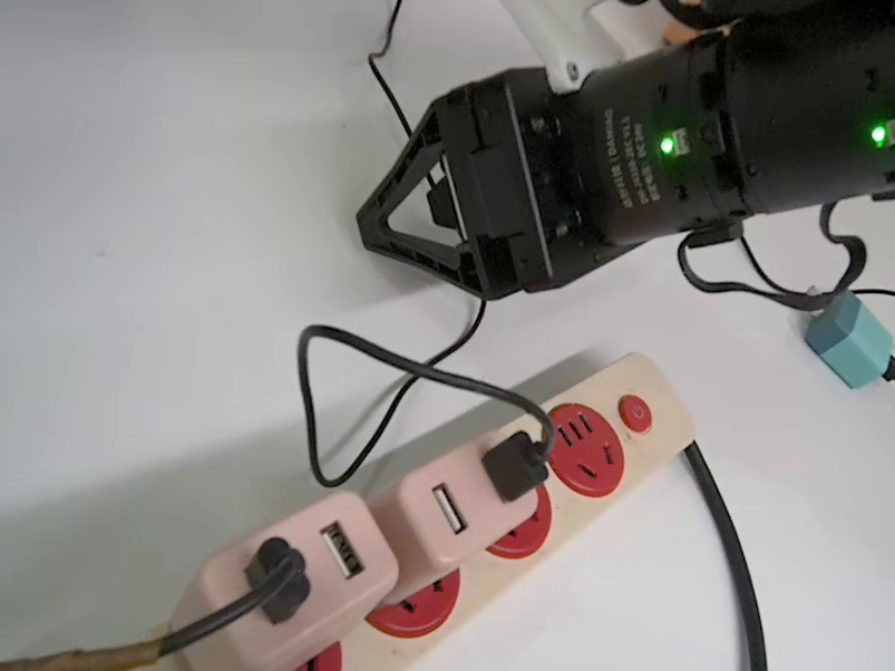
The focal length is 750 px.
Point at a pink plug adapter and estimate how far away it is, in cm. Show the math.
Position in the image: (446, 513)
Opposite edges: (420, 467), (470, 555)
Size in the image = sqrt((470 - 420)**2 + (555 - 467)**2) = 101 px
True size ~ 2.4 cm
Depth = focal length * true size / size in the image = 750 * 2.4 / 101 = 17.8 cm
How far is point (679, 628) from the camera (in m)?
0.300
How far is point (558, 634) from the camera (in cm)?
27.1
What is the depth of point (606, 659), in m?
0.276
